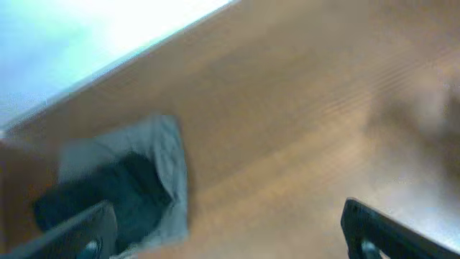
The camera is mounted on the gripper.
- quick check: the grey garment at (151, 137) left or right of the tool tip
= left
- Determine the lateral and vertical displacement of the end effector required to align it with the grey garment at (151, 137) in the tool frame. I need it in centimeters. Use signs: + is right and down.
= [-17, 16]
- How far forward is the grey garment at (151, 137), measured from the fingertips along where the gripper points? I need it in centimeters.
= 37
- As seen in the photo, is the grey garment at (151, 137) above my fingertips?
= yes
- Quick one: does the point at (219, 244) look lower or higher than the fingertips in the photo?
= lower
